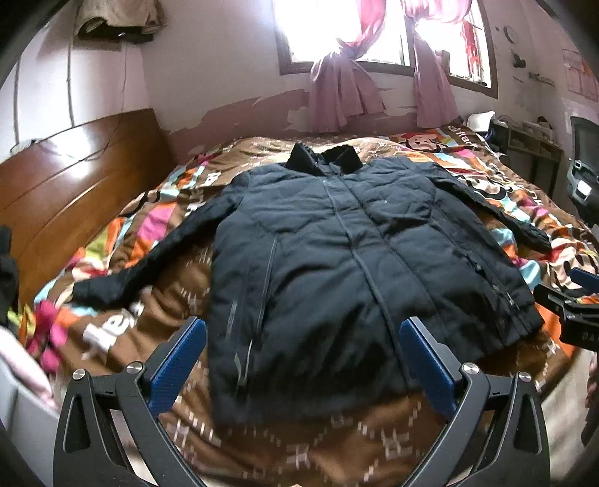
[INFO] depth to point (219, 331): 275 mm
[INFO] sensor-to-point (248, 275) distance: 331 mm
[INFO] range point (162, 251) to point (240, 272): 200 mm
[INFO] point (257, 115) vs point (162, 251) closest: Point (162, 251)
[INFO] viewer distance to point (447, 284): 238 mm
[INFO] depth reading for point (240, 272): 336 mm
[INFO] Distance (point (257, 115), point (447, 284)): 1459 mm
